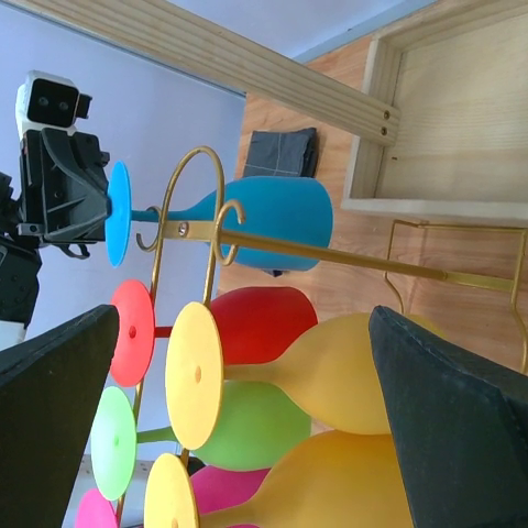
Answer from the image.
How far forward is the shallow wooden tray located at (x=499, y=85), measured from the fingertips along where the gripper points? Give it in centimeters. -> 35.1
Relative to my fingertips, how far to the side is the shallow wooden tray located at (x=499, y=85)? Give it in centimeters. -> right: 26.0
